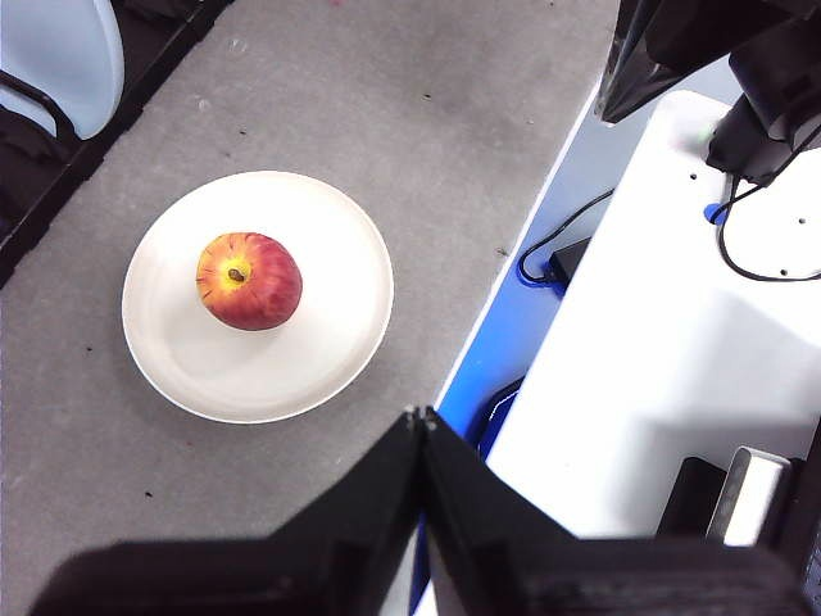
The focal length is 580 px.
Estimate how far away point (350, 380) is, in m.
0.421
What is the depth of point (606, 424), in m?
0.426
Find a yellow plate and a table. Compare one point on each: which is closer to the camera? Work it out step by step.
Yellow plate: at (326, 321), depth ≈ 45.1 cm
Table: at (423, 117), depth ≈ 51.5 cm
Comparison: 45.1 < 51.5
Closer to the camera: yellow plate
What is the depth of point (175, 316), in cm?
45.4
